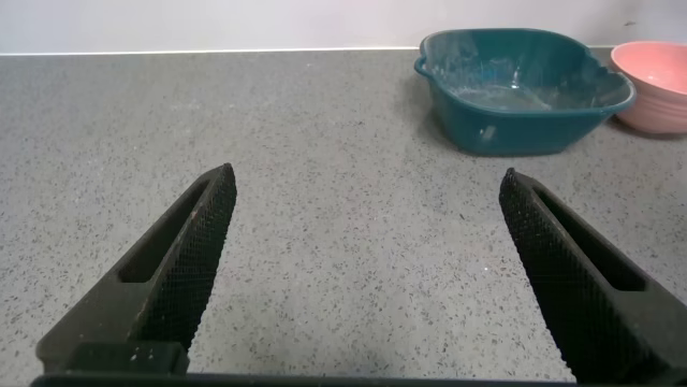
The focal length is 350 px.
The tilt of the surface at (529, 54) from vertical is 15 deg.
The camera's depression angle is 46 deg.
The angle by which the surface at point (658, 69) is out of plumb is 30 deg.
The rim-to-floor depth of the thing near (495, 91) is 7 centimeters.
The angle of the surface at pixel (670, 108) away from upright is 22 deg.
